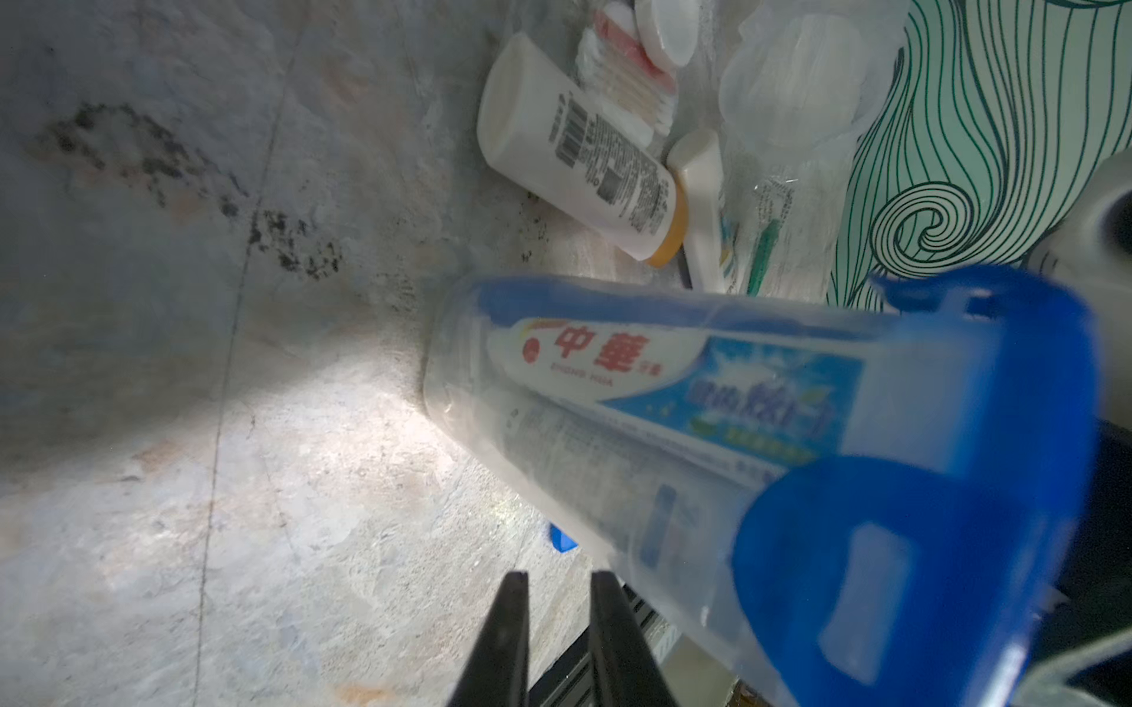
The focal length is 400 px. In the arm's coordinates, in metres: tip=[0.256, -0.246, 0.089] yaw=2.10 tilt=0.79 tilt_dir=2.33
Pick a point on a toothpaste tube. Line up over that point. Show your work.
Toothpaste tube: pixel (612, 361)
Going straight down, the gripper lands at: (408, 454)
Offset right in the picture ~ 0.014 m
Offset up in the picture ~ 0.050 m
Picture right, in the arm's axes = (cos(yaw), sin(yaw)) = (cos(2.10), sin(2.10)) = (-0.505, 0.863)
Picture up, in the arm's axes = (-sin(yaw), cos(yaw)) = (-0.863, -0.505)
Move = offset right * picture right + offset up * picture up = 0.014 * (-0.505, 0.863) + 0.050 * (-0.863, -0.505) = (-0.050, -0.013) m
Target = tip + move = (0.256, -0.246) + (-0.050, -0.013) = (0.206, -0.259) m
Length of the move = sqrt((-0.050)**2 + (-0.013)**2) = 0.052 m
Lined up to begin with (within 0.02 m)? 0.052 >= 0.02, so no
